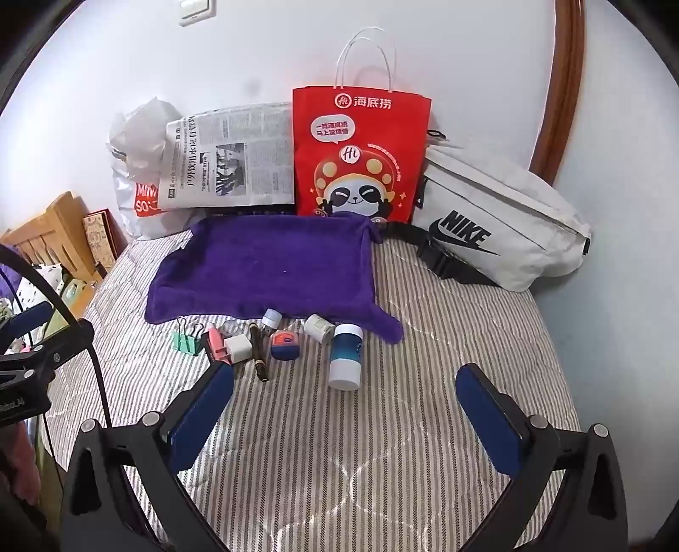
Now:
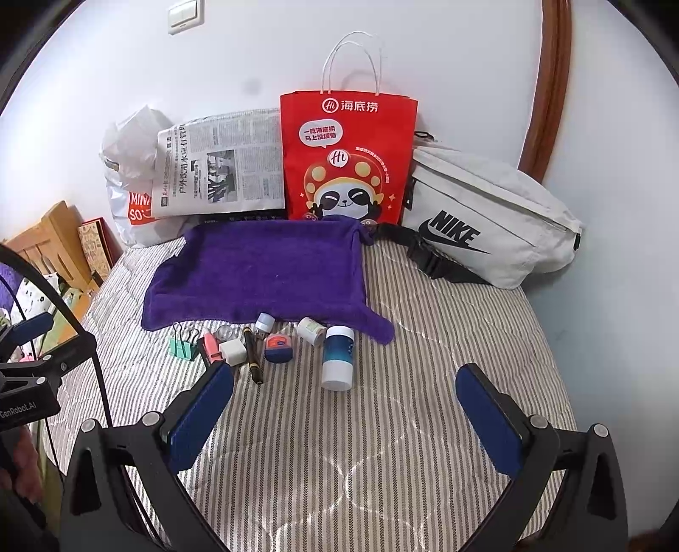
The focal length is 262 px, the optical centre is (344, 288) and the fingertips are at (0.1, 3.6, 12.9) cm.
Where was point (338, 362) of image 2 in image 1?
[346, 361]
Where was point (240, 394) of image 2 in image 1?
[244, 391]
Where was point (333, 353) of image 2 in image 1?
[341, 352]
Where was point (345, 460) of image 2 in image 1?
[350, 461]
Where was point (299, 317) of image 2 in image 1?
[307, 314]
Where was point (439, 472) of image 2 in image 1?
[444, 475]
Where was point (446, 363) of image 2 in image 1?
[454, 364]
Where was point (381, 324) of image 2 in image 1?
[389, 323]
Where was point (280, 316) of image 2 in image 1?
[287, 312]
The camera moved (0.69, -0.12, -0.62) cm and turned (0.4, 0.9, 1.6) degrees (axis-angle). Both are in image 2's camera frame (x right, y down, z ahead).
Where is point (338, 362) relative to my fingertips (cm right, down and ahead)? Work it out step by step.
In image 1: (346, 361)
Lens distortion: small
Without the rotation = (346, 361) rotated by (-0.4, -0.9, -1.6) degrees = (344, 363)
Parallax in x = 344 - 338 = 6 px, too small to triangulate
Depth by eye ~ 29.0 cm
Right of the camera ~ -0.7 cm
Down from the camera ~ 8.4 cm
Offset = (right, down, depth) - fingertips = (-0.7, 8.4, 29.0) - (0.1, 3.6, 12.9) = (-0.8, 4.8, 16.1) cm
Would the fingertips close on that exact spot? no
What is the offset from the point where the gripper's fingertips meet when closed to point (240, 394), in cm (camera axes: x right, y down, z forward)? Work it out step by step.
In image 1: (244, 391)
Lens distortion: too large to triangulate
Depth by eye ~ 28.6 cm
Right of the camera ~ -12.9 cm
Down from the camera ~ 13.1 cm
Offset = (right, down, depth) - fingertips = (-12.9, 13.1, 28.6) - (0.1, 3.6, 12.9) = (-13.0, 9.5, 15.7) cm
Would the fingertips close on that exact spot? no
